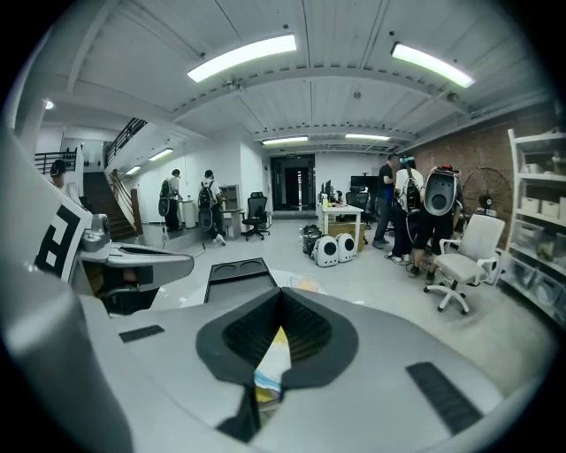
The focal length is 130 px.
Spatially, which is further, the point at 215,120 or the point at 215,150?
the point at 215,150

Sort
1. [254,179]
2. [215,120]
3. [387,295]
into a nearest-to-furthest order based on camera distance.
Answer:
[387,295], [215,120], [254,179]

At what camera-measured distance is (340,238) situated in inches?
70.82

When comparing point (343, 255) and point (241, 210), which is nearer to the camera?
point (343, 255)

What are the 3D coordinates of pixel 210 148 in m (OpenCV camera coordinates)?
(-1.864, -1.898, 2.862)

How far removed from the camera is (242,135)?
109.31 inches

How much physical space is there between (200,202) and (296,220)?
117.75 inches

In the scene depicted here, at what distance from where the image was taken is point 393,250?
169.5cm

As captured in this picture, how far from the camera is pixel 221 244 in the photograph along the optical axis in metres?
2.659

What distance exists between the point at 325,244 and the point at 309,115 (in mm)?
2718

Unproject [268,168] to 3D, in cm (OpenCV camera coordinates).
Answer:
(-56.5, -199.9, 464.7)

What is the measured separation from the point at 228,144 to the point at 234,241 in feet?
7.431

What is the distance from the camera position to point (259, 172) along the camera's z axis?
3918 millimetres

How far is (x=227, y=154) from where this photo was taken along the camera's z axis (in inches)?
110.47

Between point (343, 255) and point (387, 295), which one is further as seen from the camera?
point (343, 255)

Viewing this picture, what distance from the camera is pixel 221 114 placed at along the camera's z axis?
2100 mm

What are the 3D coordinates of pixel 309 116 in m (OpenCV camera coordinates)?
(0.573, -2.357, 2.452)

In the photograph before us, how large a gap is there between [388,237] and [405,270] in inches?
55.01

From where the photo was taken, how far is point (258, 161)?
12.415 ft

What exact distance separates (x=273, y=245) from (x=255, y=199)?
4.213 ft

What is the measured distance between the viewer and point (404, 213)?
1473 millimetres

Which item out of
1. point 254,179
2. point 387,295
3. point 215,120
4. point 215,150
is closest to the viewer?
point 387,295

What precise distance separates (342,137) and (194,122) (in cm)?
380.1
